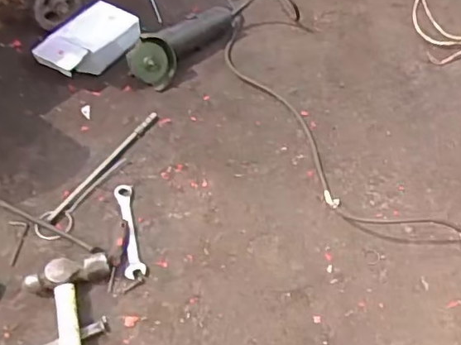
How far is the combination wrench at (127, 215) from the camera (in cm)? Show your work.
Edges: (124, 184), (136, 278)
Real span across the line of sight: about 15.5 cm
Apparent span = sqrt((136 - 124)^2 + (278 - 184)^2) = 95 px
Focal length: about 530 px
Distance from the camera = focal length * real span / apparent span = 530 * 15.5 / 95 = 86.5 cm
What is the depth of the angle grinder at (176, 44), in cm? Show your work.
Edges: (144, 83), (223, 7)
Real span across the line of sight: about 23.4 cm
Apparent span = sqrt((223 - 144)^2 + (83 - 7)^2) = 110 px
Distance from the camera = focal length * real span / apparent span = 530 * 23.4 / 110 = 112.7 cm
